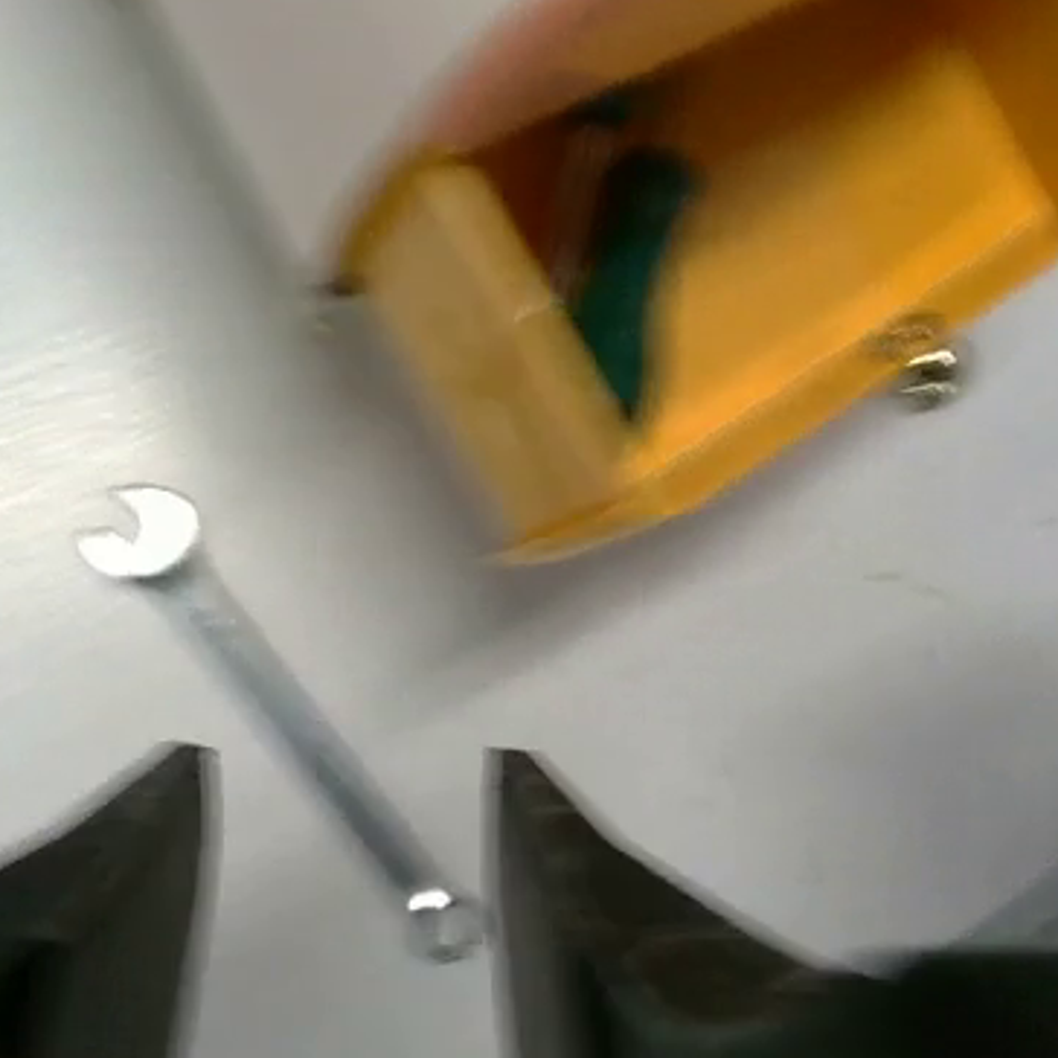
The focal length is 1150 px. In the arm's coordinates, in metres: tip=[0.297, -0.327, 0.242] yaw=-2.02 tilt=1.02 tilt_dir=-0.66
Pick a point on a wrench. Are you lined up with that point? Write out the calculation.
Wrench: at (161, 559)
Going straight down, the gripper lands at: (148, 762)
Offset right in the image ≈ 0.002 m
Offset up in the image ≈ 0.064 m
Image right, in the arm's axes = (cos(yaw), sin(yaw)) = (cos(-2.02), sin(-2.02)) = (-0.434, -0.901)
Image up, in the arm's axes = (-sin(yaw), cos(yaw)) = (0.901, -0.434)
Move = offset right × image right + offset up × image up = 0.002 × (-0.434, -0.901) + 0.064 × (0.901, -0.434) = (0.057, -0.030) m
Goal = tip + move = (0.297, -0.327) + (0.057, -0.030) = (0.354, -0.357) m
Distance to move = √(0.057² + (-0.030)²) = 0.064 m
Lined up (within 0.02 m)? 0.064 ≥ 0.02, so no
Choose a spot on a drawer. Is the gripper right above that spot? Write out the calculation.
Drawer: at (917, 135)
Going straight down, the gripper lands at: (148, 762)
Offset right in the image ≈ 0.204 m
Offset up in the image ≈ 0.183 m
Image right, in the arm's axes = (cos(yaw), sin(yaw)) = (cos(-2.02), sin(-2.02)) = (-0.434, -0.901)
Image up, in the arm's axes = (-sin(yaw), cos(yaw)) = (0.901, -0.434)
Move = offset right × image right + offset up × image up = 0.204 × (-0.434, -0.901) + 0.183 × (0.901, -0.434) = (0.076, -0.263) m
Goal = tip + move = (0.297, -0.327) + (0.076, -0.263) = (0.373, -0.590) m
Distance to move = √(0.076² + (-0.263)²) = 0.274 m
Lined up (within 0.02 m)? 0.274 ≥ 0.02, so no
